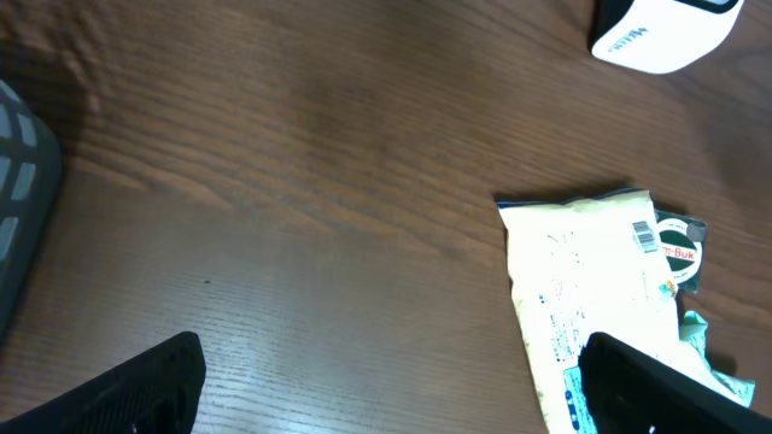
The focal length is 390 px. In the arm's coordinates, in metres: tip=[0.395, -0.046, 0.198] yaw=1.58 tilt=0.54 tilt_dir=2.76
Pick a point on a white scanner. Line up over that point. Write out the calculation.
White scanner: pixel (655, 34)
Spot straight below the gripper: (326, 272)
Offset right in the picture ≈ 0.244 m
Offset up in the picture ≈ 0.187 m
Picture right, in the arm's axes = (cos(yaw), sin(yaw)) = (cos(1.58), sin(1.58)) = (-0.009, 1.000)
Picture up, in the arm's axes = (-sin(yaw), cos(yaw)) = (-1.000, -0.009)
Move = offset right · picture right + offset up · picture up = 0.244 · (-0.009, 1.000) + 0.187 · (-1.000, -0.009) = (-0.189, 0.242) m
New position = tip + move = (0.395, -0.046) + (-0.189, 0.242) = (0.206, 0.196) m
Length of the move = √((-0.189)² + 0.242²) = 0.307 m
Lined up before the move (within 0.02 m)? 0.307 ≥ 0.02, so no
